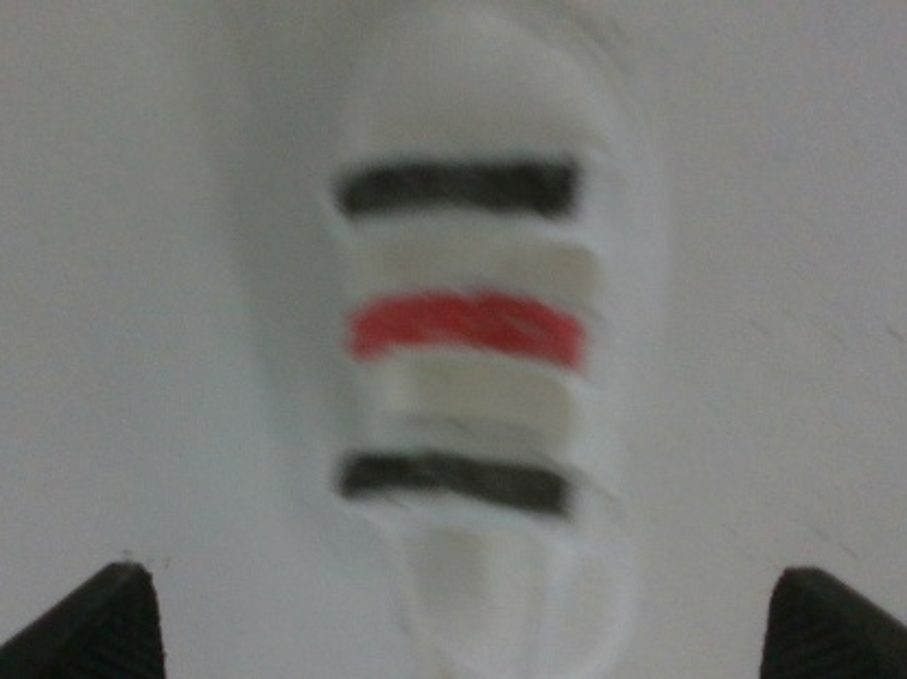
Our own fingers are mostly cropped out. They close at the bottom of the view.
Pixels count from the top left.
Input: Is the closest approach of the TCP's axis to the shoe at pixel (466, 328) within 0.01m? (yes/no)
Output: no
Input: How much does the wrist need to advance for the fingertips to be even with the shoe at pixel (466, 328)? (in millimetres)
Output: 47
